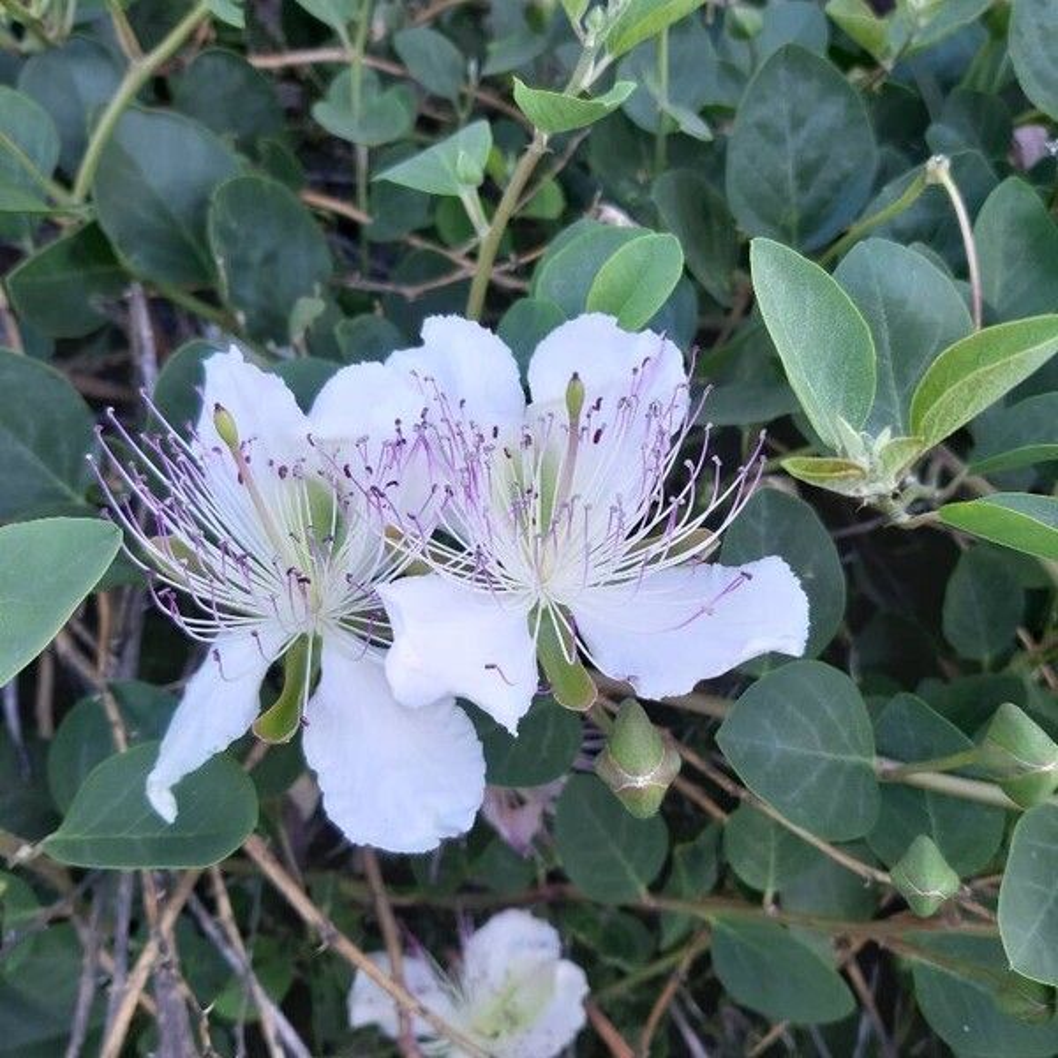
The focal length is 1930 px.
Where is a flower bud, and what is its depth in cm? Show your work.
Location: (637, 762)
Edge pixels: (626, 699), (646, 817)
Size in the image = √((646 − 626)² + (817 − 699)²) = 120 px
True size ≈ 1.8 cm
Depth = focal length × true size / size in the image = 1930 × 1.8 / 120 = 28.9 cm
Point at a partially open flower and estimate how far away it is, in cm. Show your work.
Location: (291, 607)
Edge pixels: (207, 364), (404, 850)
Size in the image = √((404 − 207)² + (850 − 364)²) = 524 px
True size ≈ 8.3 cm
Depth = focal length × true size / size in the image = 1930 × 8.3 / 524 = 30.6 cm
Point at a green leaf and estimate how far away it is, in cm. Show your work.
Location: (141, 831)
Edge pixels: (44, 840), (256, 803)
Size in the image = √((256 − 44)² + (840 − 803)²) = 215 px
True size ≈ 3.5 cm
Depth = focal length × true size / size in the image = 1930 × 3.5 / 215 = 31.4 cm
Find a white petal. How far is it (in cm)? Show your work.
Location: (692, 623)
Edge pixels: (584, 640), (806, 603)
Size in the image = √((806 − 584)² + (640 − 603)²) = 225 px
True size ≈ 3.4 cm
Depth = focal length × true size / size in the image = 1930 × 3.4 / 225 = 29.2 cm
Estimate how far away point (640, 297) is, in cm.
29.5
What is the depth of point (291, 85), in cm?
43.3
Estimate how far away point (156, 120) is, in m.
0.36
